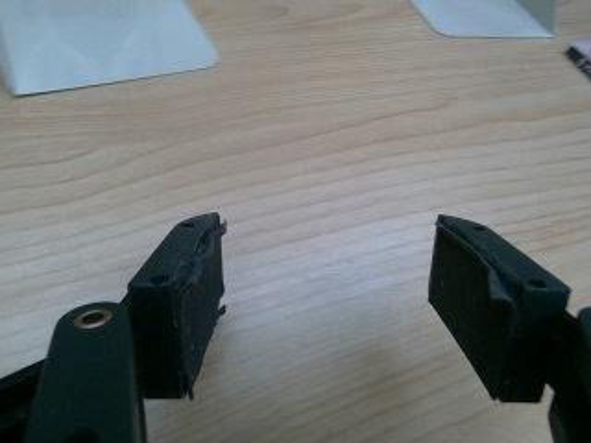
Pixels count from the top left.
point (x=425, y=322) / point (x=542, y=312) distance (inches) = 2.3
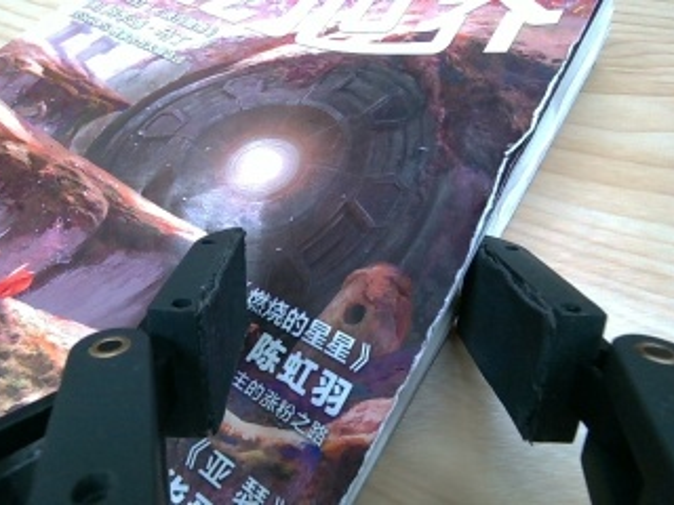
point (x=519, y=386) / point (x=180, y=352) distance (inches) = 2.2
